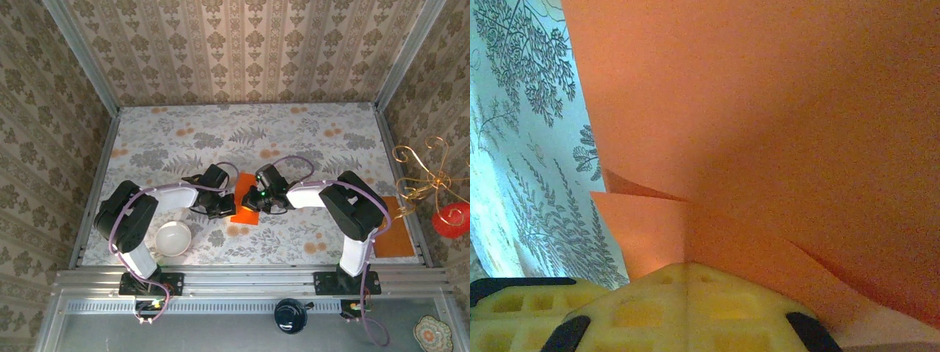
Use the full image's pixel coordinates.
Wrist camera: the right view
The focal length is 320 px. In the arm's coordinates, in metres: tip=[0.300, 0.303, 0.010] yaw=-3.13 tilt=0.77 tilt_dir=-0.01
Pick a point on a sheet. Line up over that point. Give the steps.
Sheet: at (658, 235)
Where the gripper would land: (690, 276)
Gap right in the picture ≈ -0.013 m
Gap up in the picture ≈ 0.008 m
Picture right, in the arm's axes = (cos(yaw), sin(yaw)) = (cos(-3.13), sin(-3.13)) = (-1.000, -0.012)
Picture up, in the arm's axes = (-sin(yaw), cos(yaw)) = (0.012, -1.000)
Move = gap right × picture right + gap up × picture up = -0.013 × (-1.000, -0.012) + 0.008 × (0.012, -1.000) = (0.013, -0.008) m
Goal = tip + move = (0.300, 0.303) + (0.013, -0.008) = (0.313, 0.295) m
Length of the move = √(0.013² + (-0.008)²) = 0.015 m
Lined up before moving (within 0.02 m)? 0.015 < 0.02, so yes
